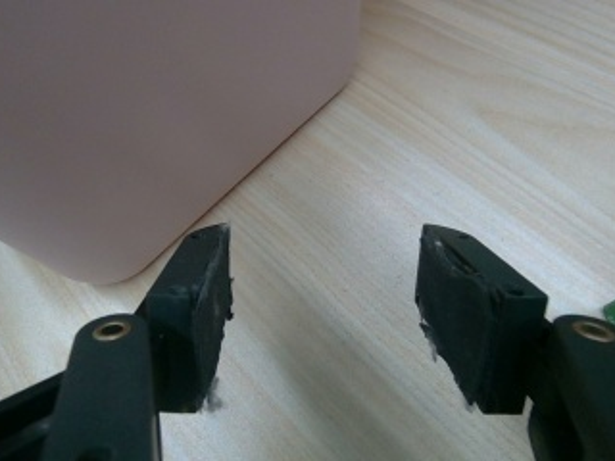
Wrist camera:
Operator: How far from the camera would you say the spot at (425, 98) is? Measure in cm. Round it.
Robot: ~18 centimeters
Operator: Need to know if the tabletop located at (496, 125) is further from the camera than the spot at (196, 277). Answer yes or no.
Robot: Yes
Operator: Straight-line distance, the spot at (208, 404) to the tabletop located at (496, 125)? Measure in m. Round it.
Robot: ~0.15 meters
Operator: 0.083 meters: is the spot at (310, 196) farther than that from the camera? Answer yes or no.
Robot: Yes
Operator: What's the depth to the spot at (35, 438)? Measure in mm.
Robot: ~58 millimeters
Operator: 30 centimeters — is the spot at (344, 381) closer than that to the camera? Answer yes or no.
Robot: Yes
